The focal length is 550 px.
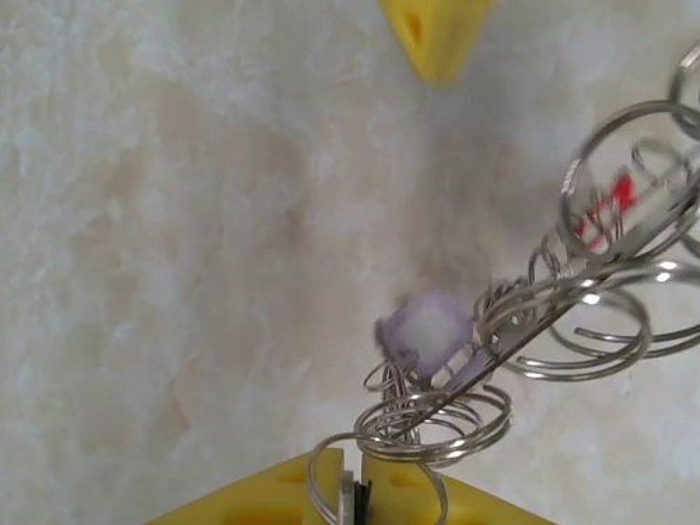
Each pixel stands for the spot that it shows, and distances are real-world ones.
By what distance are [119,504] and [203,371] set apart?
0.356 feet

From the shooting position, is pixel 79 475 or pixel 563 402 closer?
pixel 563 402

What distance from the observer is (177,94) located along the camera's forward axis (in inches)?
14.00

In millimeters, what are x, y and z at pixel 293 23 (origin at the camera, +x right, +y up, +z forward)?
(-34, 142, 330)

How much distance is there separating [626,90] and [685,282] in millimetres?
95

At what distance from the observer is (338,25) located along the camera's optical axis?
32.0 cm

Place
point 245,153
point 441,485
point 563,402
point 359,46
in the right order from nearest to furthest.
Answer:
point 441,485 → point 563,402 → point 359,46 → point 245,153

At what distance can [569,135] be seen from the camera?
0.891ft

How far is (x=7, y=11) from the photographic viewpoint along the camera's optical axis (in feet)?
1.37

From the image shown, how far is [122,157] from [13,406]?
0.20 meters

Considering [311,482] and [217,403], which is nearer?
[311,482]

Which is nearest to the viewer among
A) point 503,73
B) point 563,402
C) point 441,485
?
point 441,485

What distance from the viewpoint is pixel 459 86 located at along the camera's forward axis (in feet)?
0.96

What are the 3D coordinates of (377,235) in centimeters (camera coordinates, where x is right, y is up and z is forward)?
(1.5, 1.4, 30.2)

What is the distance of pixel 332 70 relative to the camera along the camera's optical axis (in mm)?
319

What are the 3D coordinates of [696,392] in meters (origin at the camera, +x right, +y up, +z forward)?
(0.156, -0.059, 0.244)

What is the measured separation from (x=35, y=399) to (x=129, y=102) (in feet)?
0.70

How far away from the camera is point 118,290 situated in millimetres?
360

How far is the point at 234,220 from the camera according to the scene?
334 millimetres

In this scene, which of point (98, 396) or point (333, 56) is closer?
point (333, 56)

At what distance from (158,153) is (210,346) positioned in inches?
5.11

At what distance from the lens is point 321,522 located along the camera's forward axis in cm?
6.7

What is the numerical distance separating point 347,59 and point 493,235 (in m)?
0.13
